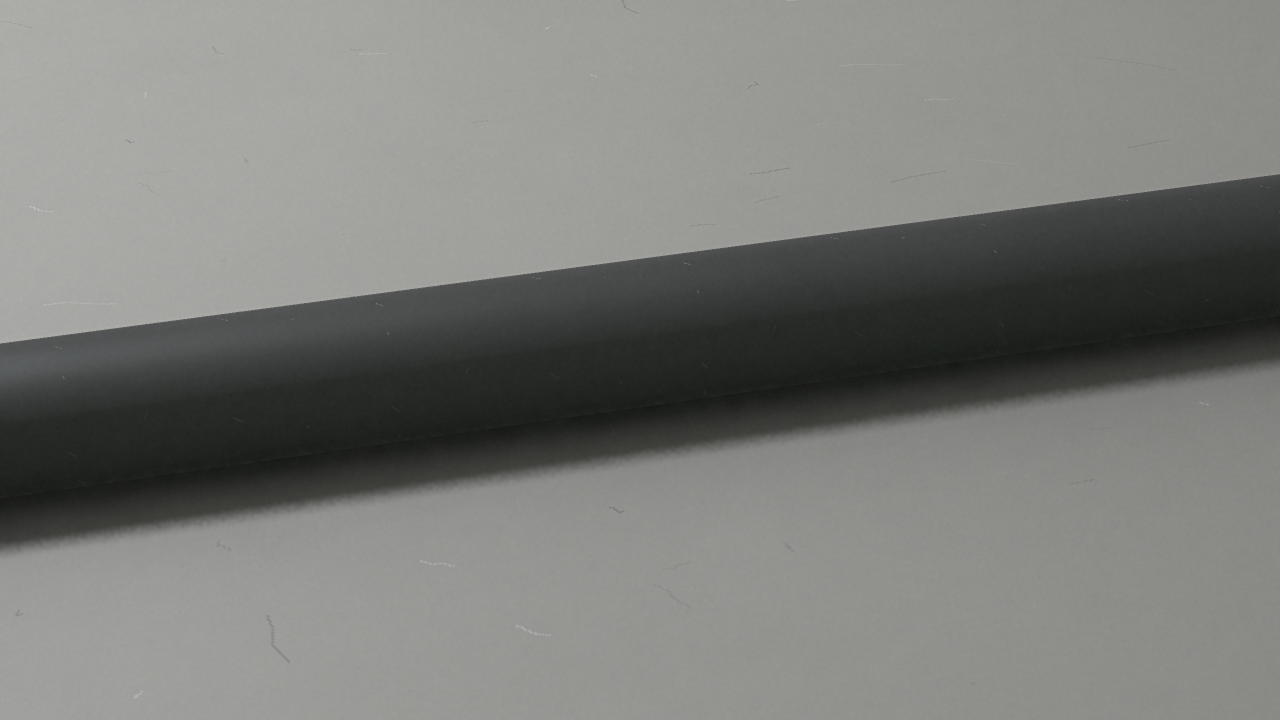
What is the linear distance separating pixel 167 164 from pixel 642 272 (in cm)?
14.9

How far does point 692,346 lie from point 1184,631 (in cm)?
9.5

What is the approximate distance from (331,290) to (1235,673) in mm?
191

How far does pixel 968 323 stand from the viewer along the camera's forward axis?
429mm

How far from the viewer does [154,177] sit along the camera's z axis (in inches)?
20.73

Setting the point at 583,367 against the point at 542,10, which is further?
the point at 542,10

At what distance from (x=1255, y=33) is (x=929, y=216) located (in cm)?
12.1

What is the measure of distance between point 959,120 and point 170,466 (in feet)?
0.66

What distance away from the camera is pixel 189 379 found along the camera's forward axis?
40.5 cm

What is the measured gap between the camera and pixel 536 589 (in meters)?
0.39

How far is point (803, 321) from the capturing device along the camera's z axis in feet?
1.39

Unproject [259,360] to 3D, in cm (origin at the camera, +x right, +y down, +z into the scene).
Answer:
(-6.0, 0.0, 40.7)

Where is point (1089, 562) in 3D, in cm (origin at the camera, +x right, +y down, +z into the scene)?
(6.8, 3.0, 38.8)

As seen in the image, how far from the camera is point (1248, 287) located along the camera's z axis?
1.437 feet

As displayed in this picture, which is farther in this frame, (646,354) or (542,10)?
(542,10)

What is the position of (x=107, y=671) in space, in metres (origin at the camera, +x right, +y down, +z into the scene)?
(-0.077, 0.045, 0.372)

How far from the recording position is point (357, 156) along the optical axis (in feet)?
1.75

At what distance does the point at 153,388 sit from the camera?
404 millimetres

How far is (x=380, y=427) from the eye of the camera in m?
0.41

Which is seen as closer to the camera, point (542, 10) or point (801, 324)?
point (801, 324)

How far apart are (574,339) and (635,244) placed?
0.255ft
